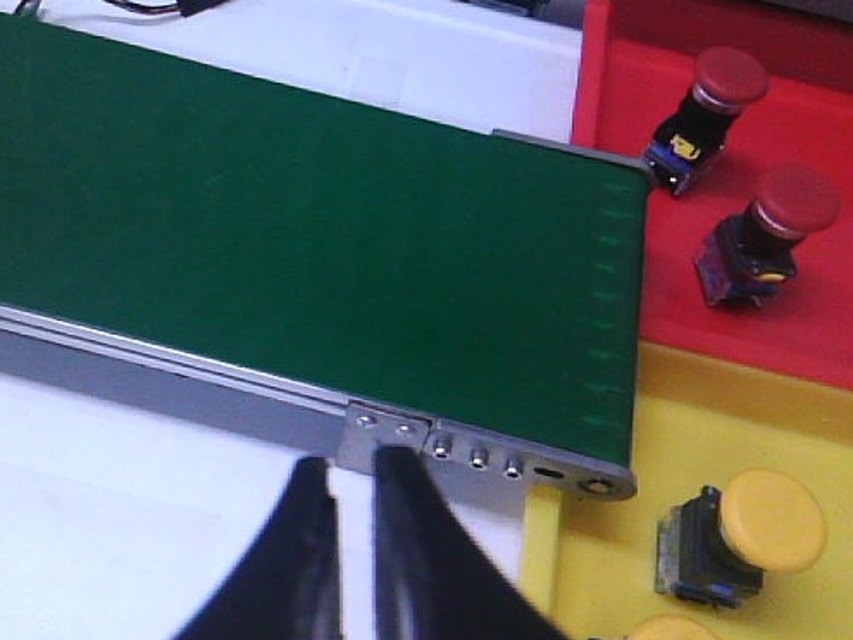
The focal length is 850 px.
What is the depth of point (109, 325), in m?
0.335
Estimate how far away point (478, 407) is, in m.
0.332
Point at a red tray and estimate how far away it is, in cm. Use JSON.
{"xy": [829, 114], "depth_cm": 53.3}
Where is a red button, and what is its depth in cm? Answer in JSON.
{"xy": [726, 71], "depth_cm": 43.0}
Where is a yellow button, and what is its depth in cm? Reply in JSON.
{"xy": [772, 520], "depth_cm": 31.0}
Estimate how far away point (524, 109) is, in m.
0.510
